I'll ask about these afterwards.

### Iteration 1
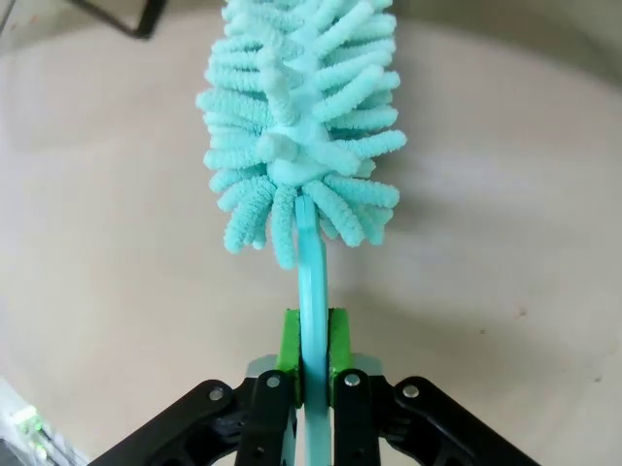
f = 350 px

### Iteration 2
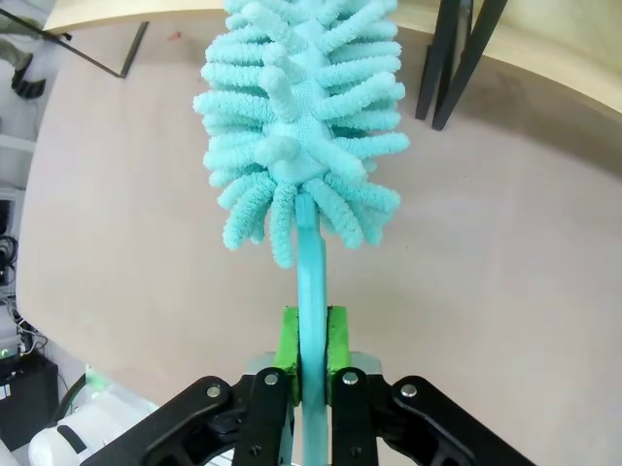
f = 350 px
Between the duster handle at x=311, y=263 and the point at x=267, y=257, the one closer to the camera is the duster handle at x=311, y=263.
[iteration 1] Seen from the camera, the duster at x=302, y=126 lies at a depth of 104 millimeters.
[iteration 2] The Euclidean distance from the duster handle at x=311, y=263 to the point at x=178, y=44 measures 431 millimeters.
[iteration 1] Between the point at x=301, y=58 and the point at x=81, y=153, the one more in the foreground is the point at x=301, y=58.
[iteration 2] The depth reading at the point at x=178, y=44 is 397 millimeters.
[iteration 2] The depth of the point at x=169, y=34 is 400 millimeters.
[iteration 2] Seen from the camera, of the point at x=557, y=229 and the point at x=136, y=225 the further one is the point at x=136, y=225.
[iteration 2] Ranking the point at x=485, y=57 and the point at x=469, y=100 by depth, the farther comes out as the point at x=469, y=100.
